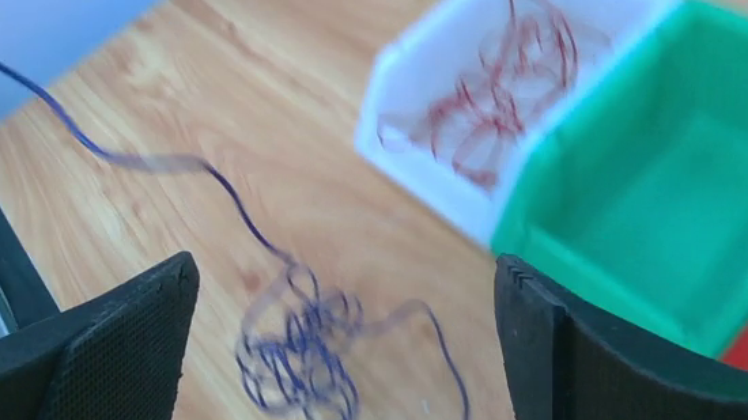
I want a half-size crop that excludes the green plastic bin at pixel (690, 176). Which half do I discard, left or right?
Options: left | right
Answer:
right
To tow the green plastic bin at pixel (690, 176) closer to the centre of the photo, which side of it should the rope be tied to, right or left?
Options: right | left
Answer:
left
